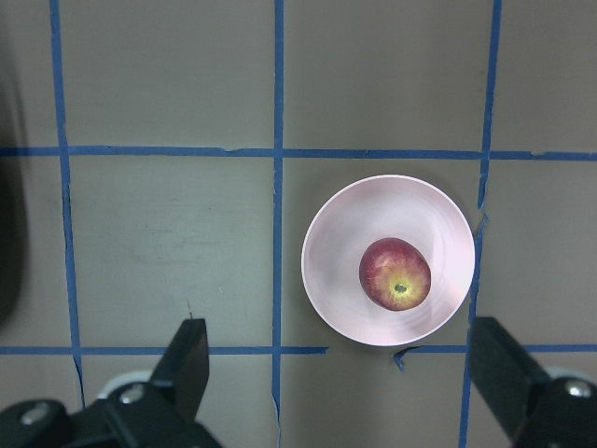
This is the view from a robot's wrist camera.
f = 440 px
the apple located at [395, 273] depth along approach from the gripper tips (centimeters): 27
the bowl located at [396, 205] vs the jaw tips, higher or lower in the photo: higher
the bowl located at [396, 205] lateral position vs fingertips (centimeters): right by 8
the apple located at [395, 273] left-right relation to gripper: right
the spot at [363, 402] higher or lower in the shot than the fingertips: lower
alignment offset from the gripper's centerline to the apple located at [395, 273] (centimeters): right by 7 / down by 7
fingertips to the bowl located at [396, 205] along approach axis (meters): 0.35
